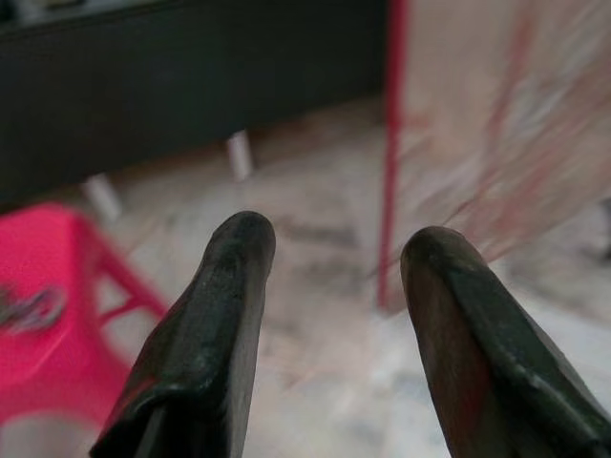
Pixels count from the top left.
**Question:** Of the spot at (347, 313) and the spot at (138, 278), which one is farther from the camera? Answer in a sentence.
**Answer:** That would be the spot at (347, 313).

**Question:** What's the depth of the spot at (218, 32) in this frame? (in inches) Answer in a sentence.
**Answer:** The camera is 32.1 inches from the spot at (218, 32).

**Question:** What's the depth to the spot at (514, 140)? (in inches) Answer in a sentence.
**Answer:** Its depth is about 18.4 inches.

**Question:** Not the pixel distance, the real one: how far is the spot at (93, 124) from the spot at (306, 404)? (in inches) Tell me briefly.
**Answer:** Around 29.1 inches.

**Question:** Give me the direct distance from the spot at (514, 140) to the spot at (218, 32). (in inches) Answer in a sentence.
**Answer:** I'd say 25.1 inches.

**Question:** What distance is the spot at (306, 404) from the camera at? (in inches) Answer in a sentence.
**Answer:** I'd say 29.4 inches.

